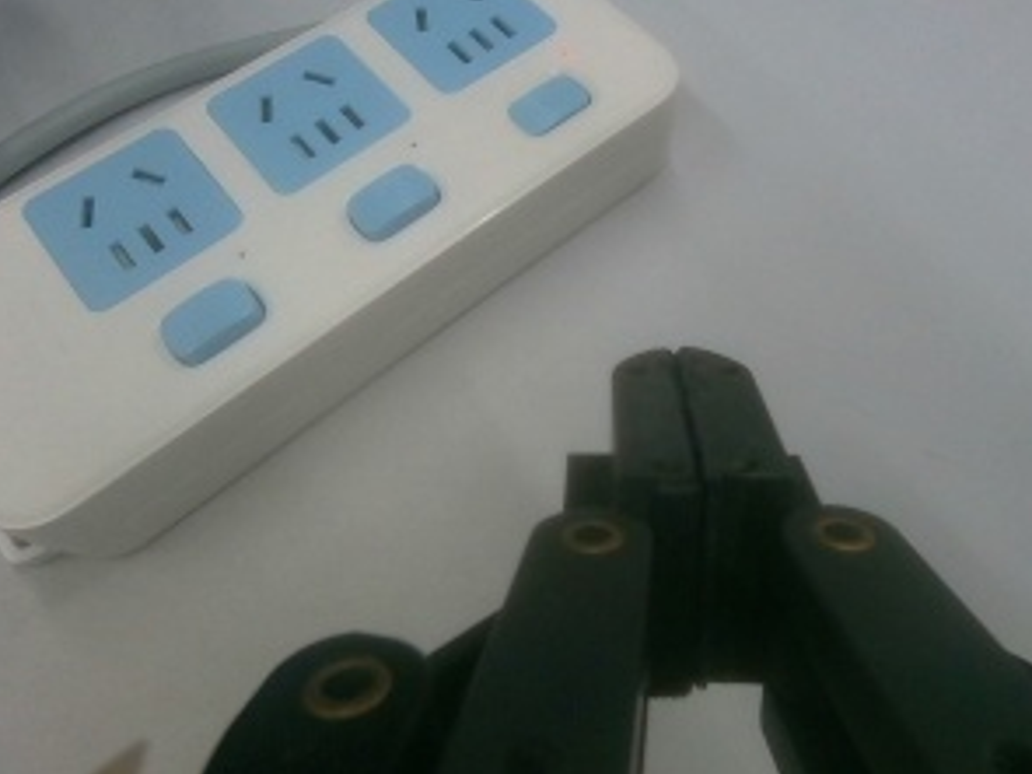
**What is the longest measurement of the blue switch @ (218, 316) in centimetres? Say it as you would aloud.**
two centimetres

